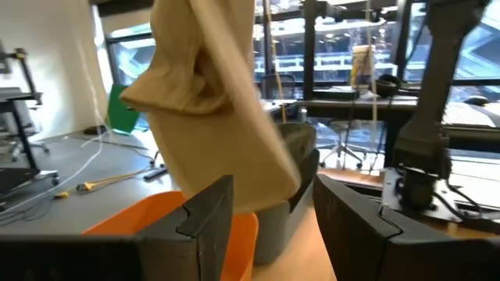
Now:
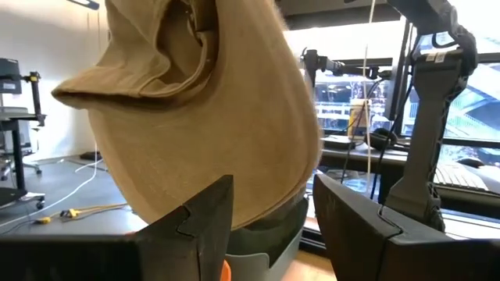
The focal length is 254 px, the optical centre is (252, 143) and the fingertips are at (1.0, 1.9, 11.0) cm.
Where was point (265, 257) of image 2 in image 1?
[286, 204]
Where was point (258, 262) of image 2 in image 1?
[281, 209]
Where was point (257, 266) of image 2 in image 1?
[280, 213]
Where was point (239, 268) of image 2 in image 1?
[265, 216]
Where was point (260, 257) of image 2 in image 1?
[282, 205]
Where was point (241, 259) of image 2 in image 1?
[267, 208]
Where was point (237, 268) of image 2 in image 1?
[263, 216]
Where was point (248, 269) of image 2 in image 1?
[272, 216]
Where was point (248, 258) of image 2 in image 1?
[272, 207]
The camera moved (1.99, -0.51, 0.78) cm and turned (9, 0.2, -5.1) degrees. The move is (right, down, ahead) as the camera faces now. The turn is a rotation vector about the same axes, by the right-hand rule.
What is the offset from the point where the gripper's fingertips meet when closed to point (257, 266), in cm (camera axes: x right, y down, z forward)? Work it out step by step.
In image 1: (280, 213)
Lens distortion: small
Corrected for the turn = (280, 213) rotated by (-9, -0.2, 5.1) degrees = (272, 261)
Disparity in x = 272 − 257 = 15 px
Pixels from centre = 272 − 252 = 20 px
Depth = (focal length × move right − pixels from centre × move ahead) ÷ disparity = (254 × 1.99 − 20 × 0.78) ÷ 15 = (505.46 − 15.6) ÷ 15 = 489.86 ÷ 15 = 32.7 cm
Right of the camera = (x − centre x) × depth ÷ focal length = (257 − 252) × 32.7 ÷ 254 = 0.6 cm
Down from the camera = (y − centre y) × depth ÷ focal length = (266 − 143) × 32.7 ÷ 254 = 15.8 cm
Offset = (right, down, depth) − fingertips = (0.6, 15.8, 32.7) − (1.0, 1.9, 11.0) = (-0.4, 13.9, 21.7) cm
If I closed now, would that point be between the fingertips? no
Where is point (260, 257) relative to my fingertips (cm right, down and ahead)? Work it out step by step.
In image 1: (282, 205)
Lens distortion: small
Corrected for the turn = (282, 205) rotated by (-9, -0.2, 5.1) degrees = (275, 252)
Disparity in x = 275 − 260 = 15 px
Pixels from centre = 275 − 252 = 23 px
Depth = (focal length × move right − pixels from centre × move ahead) ÷ disparity = (254 × 1.99 − 23 × 0.78) ÷ 15 = (505.46 − 17.94) ÷ 15 = 487.52 ÷ 15 = 32.5 cm
Right of the camera = (x − centre x) × depth ÷ focal length = (260 − 252) × 32.5 ÷ 254 = 1.0 cm
Down from the camera = (y − centre y) × depth ÷ focal length = (257 − 143) × 32.5 ÷ 254 = 14.6 cm
Offset = (right, down, depth) − fingertips = (1.0, 14.6, 32.5) − (1.0, 1.9, 11.0) = (0.0, 12.7, 21.5) cm
If I closed now, would that point be between the fingertips? no
